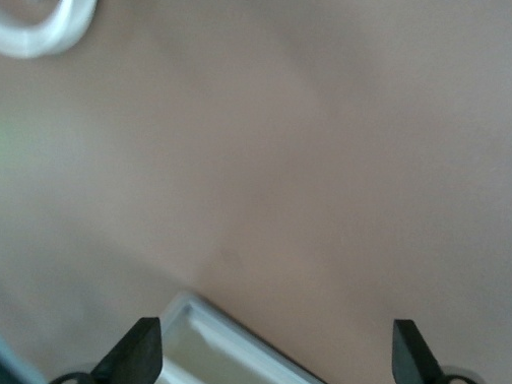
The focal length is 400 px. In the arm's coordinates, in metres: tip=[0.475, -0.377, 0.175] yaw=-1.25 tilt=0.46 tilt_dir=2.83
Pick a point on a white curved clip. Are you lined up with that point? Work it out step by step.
White curved clip: at (12, 38)
Going straight down, the gripper lands at: (350, 173)
Gap right in the image: about -0.299 m
Gap up in the image: about 0.105 m
Image right, in the arm's axes = (cos(yaw), sin(yaw)) = (cos(-1.25), sin(-1.25)) = (0.315, -0.949)
Image up, in the arm's axes = (-sin(yaw), cos(yaw)) = (0.949, 0.315)
Move = gap right * image right + gap up * image up = -0.299 * (0.315, -0.949) + 0.105 * (0.949, 0.315) = (0.005, 0.317) m
New position = tip + move = (0.475, -0.377) + (0.005, 0.317) = (0.480, -0.060) m
Distance to move = sqrt(0.005^2 + 0.317^2) = 0.317 m
Lined up (within 0.02 m)? 0.317 >= 0.02, so no
